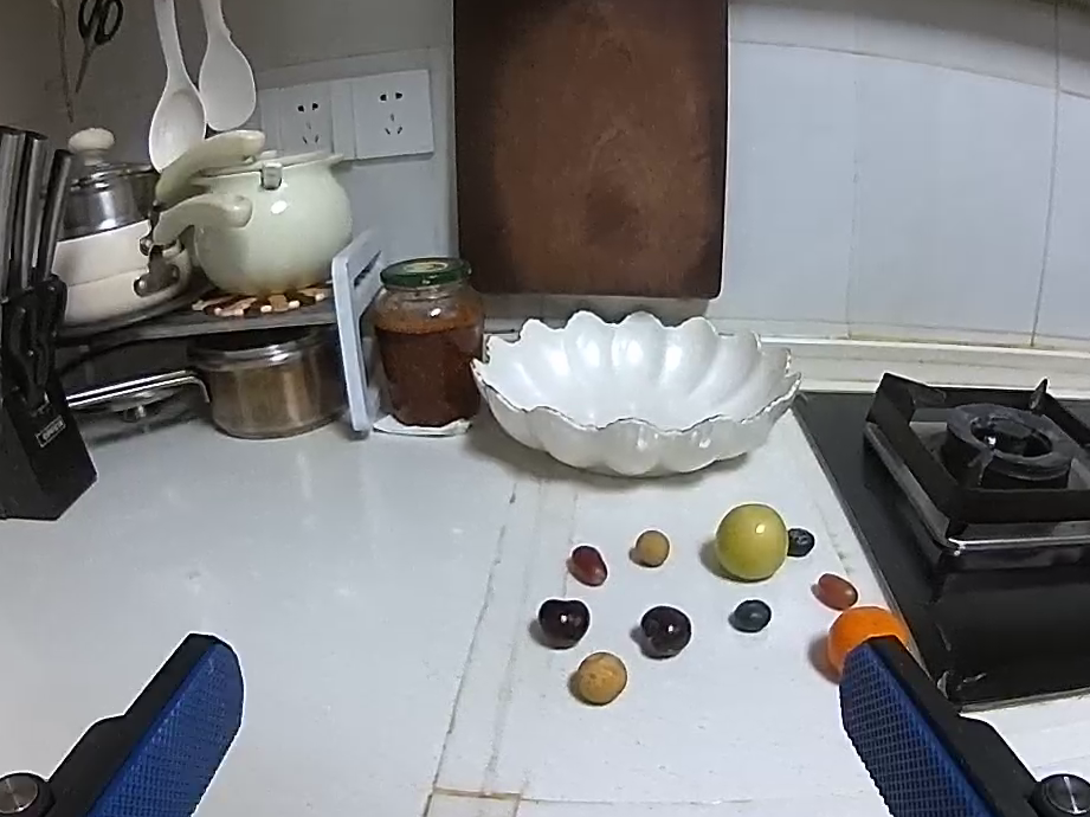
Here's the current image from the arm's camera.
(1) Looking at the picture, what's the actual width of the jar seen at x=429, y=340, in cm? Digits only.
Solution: 9.4
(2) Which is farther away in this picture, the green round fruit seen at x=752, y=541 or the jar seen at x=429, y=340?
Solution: jar
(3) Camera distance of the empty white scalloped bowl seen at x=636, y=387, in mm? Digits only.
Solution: 726
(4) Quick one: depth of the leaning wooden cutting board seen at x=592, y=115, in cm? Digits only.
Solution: 65.7
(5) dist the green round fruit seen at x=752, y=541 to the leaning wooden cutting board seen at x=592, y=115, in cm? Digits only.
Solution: 44.2
